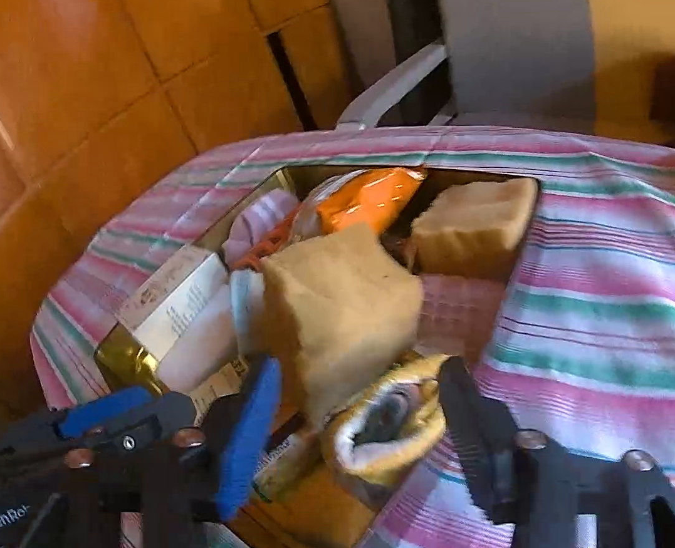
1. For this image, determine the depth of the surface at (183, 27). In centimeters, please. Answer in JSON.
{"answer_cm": 76.4}
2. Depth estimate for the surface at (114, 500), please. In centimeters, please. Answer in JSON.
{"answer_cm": 6.4}
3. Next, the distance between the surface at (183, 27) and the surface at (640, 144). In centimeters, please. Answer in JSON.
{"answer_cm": 97.9}
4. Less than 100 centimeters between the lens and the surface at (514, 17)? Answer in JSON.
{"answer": true}
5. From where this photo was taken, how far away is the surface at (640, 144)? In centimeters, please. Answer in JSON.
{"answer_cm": 29.1}
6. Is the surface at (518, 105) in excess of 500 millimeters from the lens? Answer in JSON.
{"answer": true}
